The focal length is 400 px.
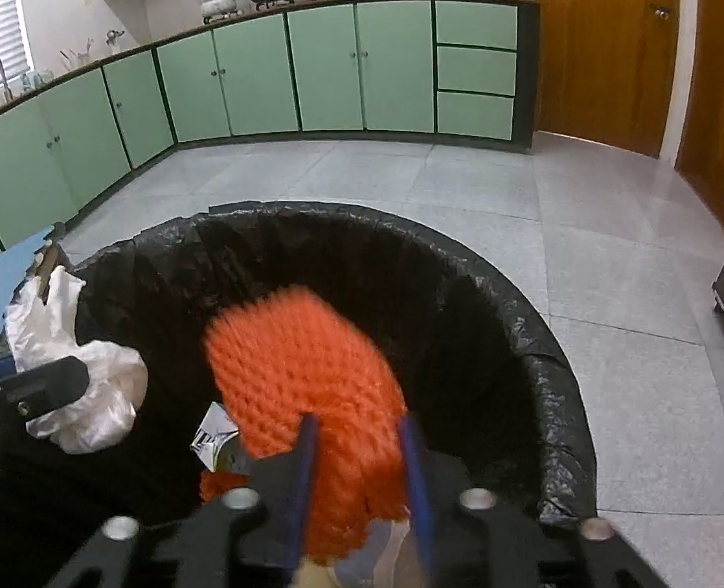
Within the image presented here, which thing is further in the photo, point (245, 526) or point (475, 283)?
point (475, 283)

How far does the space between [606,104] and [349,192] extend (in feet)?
5.39

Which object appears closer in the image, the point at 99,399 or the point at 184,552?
the point at 184,552

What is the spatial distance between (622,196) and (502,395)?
5.480 feet

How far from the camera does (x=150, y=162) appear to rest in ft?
6.86

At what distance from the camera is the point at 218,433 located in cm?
27.8

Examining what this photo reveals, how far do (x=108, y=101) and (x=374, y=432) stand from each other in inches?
92.44

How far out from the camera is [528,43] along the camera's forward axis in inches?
53.62

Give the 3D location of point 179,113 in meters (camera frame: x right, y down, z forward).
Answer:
(-1.128, -1.151, 2.105)

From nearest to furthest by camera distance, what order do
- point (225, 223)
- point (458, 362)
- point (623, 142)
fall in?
1. point (458, 362)
2. point (225, 223)
3. point (623, 142)

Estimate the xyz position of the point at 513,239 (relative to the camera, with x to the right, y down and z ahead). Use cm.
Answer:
(46.0, -17.3, 114.5)

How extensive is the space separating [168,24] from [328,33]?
1554 mm

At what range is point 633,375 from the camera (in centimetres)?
72.3

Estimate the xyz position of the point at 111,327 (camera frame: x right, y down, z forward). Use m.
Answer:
(-0.177, 0.021, 0.239)

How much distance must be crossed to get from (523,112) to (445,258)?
5.730 ft

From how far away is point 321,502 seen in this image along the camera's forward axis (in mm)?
106

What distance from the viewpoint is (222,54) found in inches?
70.48

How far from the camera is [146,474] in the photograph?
254 millimetres

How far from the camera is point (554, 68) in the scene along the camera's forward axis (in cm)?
176.4

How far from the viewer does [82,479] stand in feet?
0.66

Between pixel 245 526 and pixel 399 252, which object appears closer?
pixel 245 526

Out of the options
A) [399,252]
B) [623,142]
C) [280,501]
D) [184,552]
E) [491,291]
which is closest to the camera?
[184,552]

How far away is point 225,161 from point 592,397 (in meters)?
1.94
